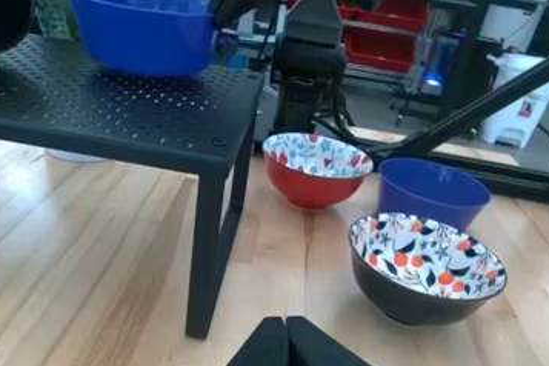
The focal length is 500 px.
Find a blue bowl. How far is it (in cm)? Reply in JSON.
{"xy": [148, 31], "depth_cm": 33.7}
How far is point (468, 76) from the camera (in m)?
3.549
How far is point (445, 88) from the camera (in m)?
3.580
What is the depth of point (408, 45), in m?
3.776
